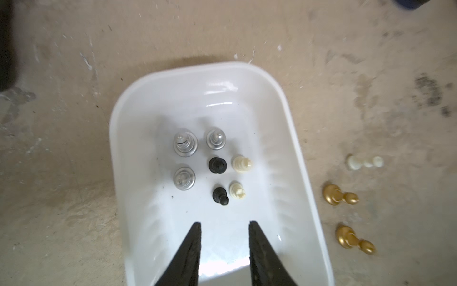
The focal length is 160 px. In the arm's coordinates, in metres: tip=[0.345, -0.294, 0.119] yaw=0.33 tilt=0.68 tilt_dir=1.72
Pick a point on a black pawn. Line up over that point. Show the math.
Black pawn: at (219, 194)
Spot straight below the gripper: (215, 203)
Gap right in the picture ≈ 0.005 m
Gap up in the picture ≈ 0.011 m
Picture right, in the arm's axes = (cos(yaw), sin(yaw)) = (cos(0.33), sin(0.33)) = (0.946, 0.324)
Picture up, in the arm's axes = (-sin(yaw), cos(yaw)) = (-0.324, 0.946)
Move = gap right × picture right + gap up × picture up = 0.005 × (0.946, 0.324) + 0.011 × (-0.324, 0.946) = (0.001, 0.012) m
Target = tip + move = (0.345, -0.294) + (0.001, 0.012) = (0.346, -0.282) m
Length of the move = √(0.001² + 0.012²) = 0.012 m
Lined up already (within 0.02 m)? 0.012 < 0.02, so yes
